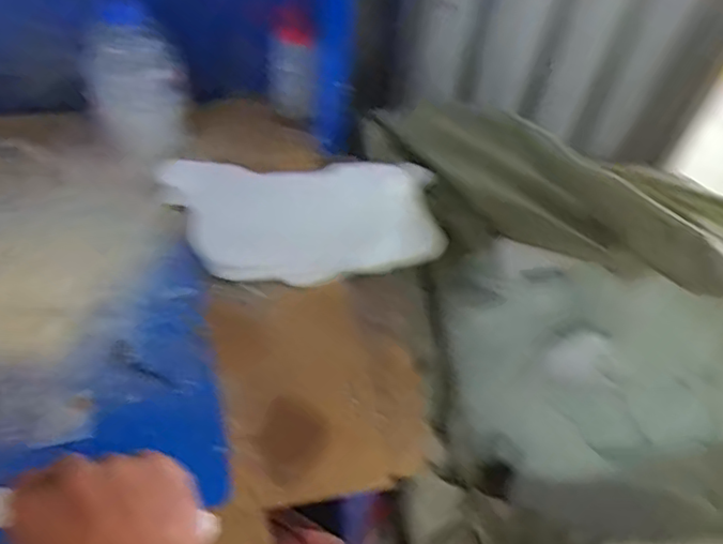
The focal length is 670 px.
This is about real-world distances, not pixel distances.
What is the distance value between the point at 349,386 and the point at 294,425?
0.060 meters

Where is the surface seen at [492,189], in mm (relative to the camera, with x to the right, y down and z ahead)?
(147, -93, 750)

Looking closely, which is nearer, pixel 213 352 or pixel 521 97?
pixel 213 352

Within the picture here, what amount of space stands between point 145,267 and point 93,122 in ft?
0.630

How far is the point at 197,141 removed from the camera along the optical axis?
0.724 meters

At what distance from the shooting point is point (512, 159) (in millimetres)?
722

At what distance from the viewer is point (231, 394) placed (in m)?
0.580

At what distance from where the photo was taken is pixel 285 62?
756 millimetres

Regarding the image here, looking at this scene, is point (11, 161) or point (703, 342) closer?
point (11, 161)

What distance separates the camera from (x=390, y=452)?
56.0cm

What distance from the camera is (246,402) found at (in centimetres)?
57.6

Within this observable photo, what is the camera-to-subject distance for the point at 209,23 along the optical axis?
2.419 feet

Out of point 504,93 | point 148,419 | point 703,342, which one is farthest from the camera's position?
point 504,93

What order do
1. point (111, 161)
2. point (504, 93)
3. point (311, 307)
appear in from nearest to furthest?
1. point (311, 307)
2. point (111, 161)
3. point (504, 93)

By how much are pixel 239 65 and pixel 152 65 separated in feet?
0.430

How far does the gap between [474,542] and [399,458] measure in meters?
0.184

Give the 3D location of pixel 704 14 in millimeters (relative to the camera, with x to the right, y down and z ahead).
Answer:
(434, -326, 848)

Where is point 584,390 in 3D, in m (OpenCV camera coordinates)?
(0.290, 0.154, 0.870)

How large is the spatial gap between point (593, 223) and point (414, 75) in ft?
0.978

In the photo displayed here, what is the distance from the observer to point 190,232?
657 mm

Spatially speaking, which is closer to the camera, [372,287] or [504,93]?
[372,287]

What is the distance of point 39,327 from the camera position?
602 millimetres

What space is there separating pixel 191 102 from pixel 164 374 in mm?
303
